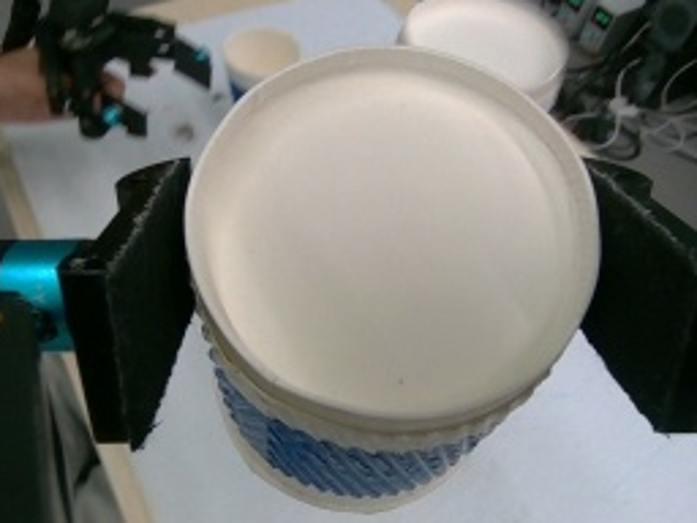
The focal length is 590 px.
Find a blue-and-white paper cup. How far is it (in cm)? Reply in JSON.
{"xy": [390, 216], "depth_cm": 9.2}
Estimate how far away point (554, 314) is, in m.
0.085
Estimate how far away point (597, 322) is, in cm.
9.4
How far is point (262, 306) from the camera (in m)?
0.086
